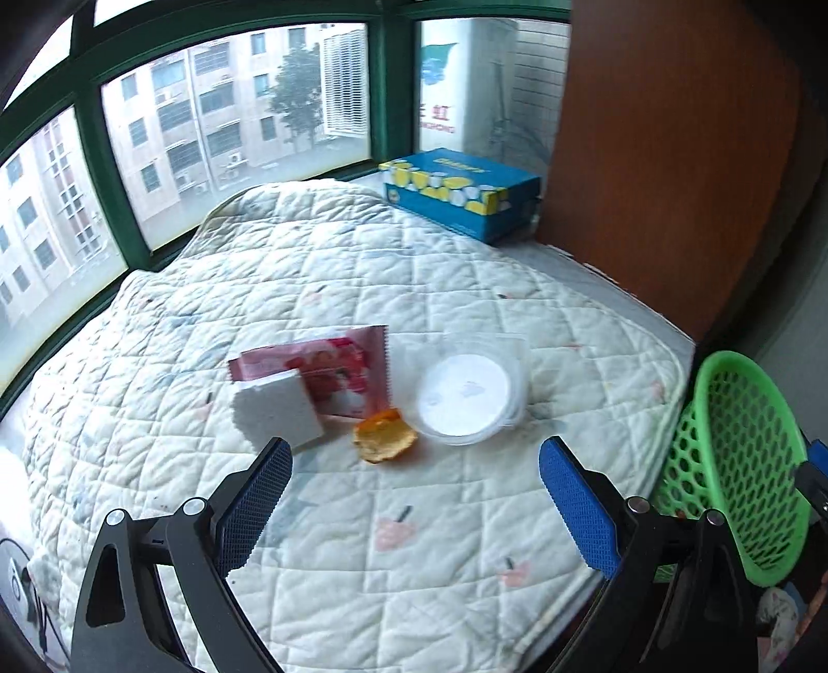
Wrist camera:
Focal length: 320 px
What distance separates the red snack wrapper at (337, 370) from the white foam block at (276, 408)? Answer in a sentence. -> Going straight from the red snack wrapper to the white foam block covers 0.054 m.
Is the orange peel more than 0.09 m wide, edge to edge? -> No.
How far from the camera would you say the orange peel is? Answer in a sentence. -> The estimated depth of the orange peel from the camera is 0.226 m.
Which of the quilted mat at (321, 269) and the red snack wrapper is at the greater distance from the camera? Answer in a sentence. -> Comparing the quilted mat with the red snack wrapper, the object at greater depth is the quilted mat.
